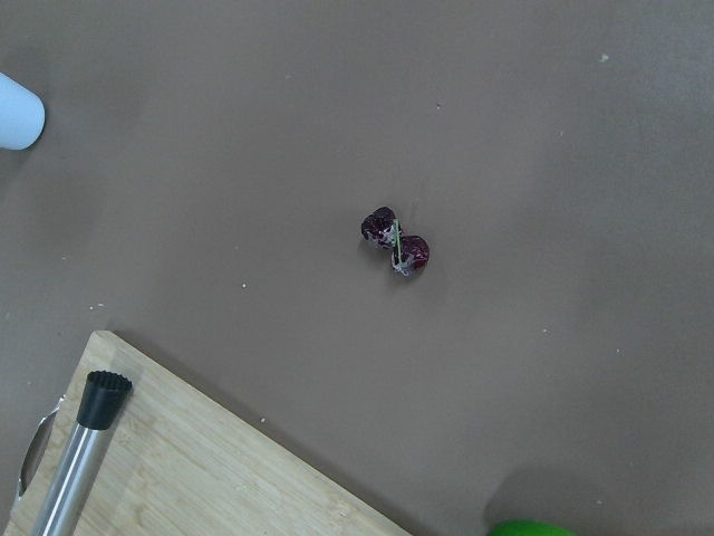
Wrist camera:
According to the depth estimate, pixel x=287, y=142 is 40cm from the camera.
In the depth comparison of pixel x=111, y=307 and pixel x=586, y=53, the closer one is pixel x=586, y=53.
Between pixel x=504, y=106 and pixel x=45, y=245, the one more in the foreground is pixel x=504, y=106.
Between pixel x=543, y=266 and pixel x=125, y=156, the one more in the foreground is pixel x=543, y=266.
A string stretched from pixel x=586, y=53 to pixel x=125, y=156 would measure 37cm.
